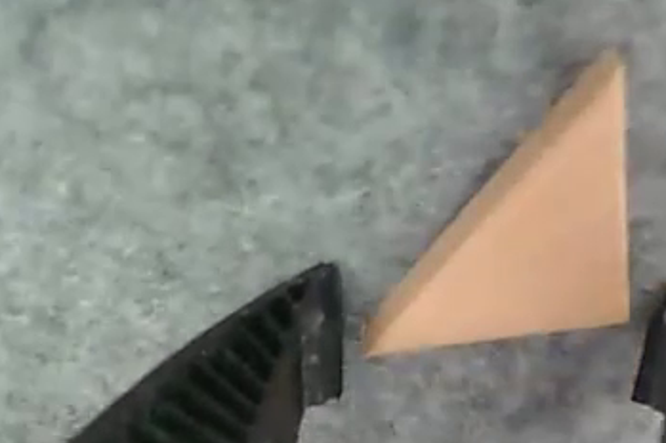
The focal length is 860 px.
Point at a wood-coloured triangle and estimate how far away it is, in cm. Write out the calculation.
Pixel: (539, 239)
Edge pixels: (478, 192), (625, 320)
Size in pixels = sqrt((625 - 478)**2 + (320 - 192)**2) = 195 px
Real size ~ 2.5 cm
Depth = focal length * real size / size in pixels = 860 * 2.5 / 195 = 11.0 cm
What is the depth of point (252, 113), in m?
0.11
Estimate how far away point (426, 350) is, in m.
0.12
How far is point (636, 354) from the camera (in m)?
0.12
